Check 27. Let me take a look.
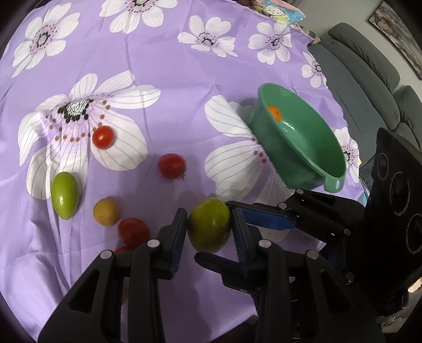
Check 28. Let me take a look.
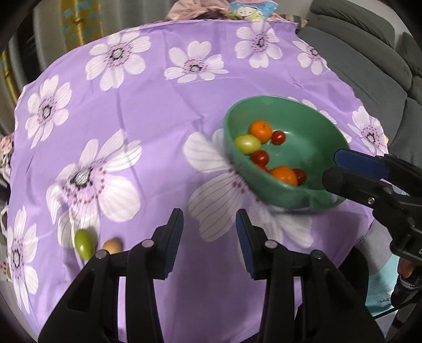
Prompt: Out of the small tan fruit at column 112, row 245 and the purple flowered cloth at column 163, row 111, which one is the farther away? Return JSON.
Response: {"result": "purple flowered cloth"}

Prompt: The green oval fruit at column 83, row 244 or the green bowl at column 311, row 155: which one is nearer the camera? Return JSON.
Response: {"result": "green oval fruit"}

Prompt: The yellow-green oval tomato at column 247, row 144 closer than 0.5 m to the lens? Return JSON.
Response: {"result": true}

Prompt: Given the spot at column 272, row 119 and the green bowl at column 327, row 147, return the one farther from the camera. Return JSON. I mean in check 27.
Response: {"result": "green bowl at column 327, row 147"}

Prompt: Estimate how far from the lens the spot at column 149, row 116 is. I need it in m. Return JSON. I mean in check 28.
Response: {"result_m": 0.317}

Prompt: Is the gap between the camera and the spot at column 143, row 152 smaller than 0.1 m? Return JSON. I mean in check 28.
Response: {"result": false}

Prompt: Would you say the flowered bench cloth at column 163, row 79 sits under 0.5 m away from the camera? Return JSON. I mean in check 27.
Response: {"result": true}

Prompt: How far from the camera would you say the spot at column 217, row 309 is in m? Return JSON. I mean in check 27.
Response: {"result_m": 0.123}

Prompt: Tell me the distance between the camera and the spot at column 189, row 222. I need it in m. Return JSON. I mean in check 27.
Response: {"result_m": 0.111}

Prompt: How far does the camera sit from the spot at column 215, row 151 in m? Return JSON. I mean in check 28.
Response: {"result_m": 0.229}

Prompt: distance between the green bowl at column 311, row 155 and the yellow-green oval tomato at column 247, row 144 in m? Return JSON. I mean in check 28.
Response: {"result_m": 0.126}

